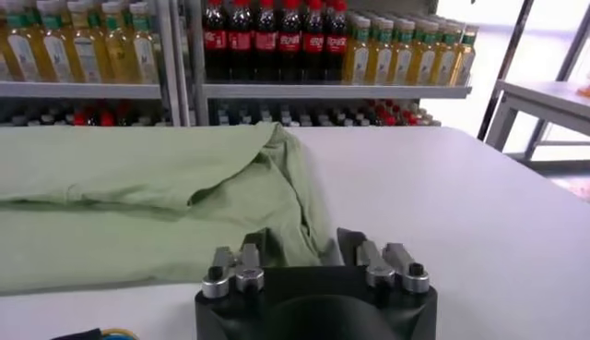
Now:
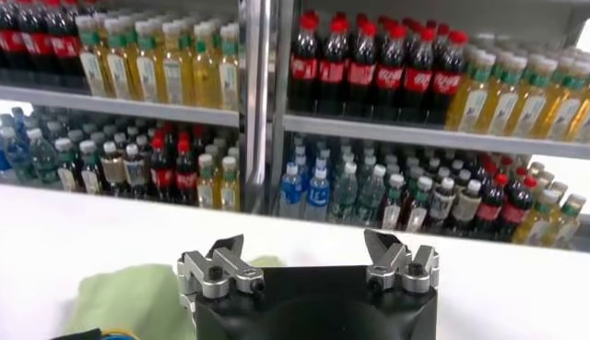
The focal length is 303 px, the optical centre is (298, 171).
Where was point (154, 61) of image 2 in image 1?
[63, 40]
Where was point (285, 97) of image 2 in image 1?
[202, 68]
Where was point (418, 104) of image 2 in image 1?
[316, 64]
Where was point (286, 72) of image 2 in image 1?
[200, 45]
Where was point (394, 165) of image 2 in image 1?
[307, 122]
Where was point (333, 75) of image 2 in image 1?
[241, 43]
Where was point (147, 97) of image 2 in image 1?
[61, 77]
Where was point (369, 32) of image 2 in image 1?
[267, 5]
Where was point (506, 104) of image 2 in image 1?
[384, 59]
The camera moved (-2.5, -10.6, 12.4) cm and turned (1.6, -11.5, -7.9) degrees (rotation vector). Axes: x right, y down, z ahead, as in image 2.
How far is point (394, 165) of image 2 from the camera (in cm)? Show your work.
Match in image 1: (307, 122)
Lens distortion: small
Corrected for the turn = (307, 122) rotated by (-1.6, 11.5, 7.9) degrees = (375, 135)
Shift in y = 135 - 165 = -30 px
Pixels from centre = 135 - 171 = -36 px
Depth = (focal length * move down - pixels from centre * move ahead) / shift = (303 * (-10.6) - (-36) * 12.4) / (-30) = (-3211.8 - (-446.4)) / (-30) = -2765.4 / (-30) = 92.2 cm
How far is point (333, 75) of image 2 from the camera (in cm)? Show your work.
Match in image 1: (241, 43)
Lens distortion: small
Corrected for the turn = (241, 43) rotated by (-1.6, 11.5, 7.9) degrees = (320, 52)
Shift in y = 52 - 75 = -23 px
Pixels from centre = 52 - 171 = -119 px
Depth = (focal length * move down - pixels from centre * move ahead) / shift = (303 * (-10.6) - (-119) * 12.4) / (-23) = (-3211.8 - (-1475.6)) / (-23) = -1736.2 / (-23) = 75.5 cm
